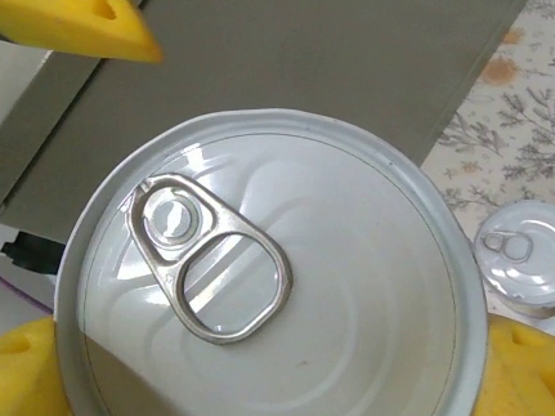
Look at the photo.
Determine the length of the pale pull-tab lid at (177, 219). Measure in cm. 3.3cm
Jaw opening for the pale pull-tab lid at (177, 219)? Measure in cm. 1.9cm
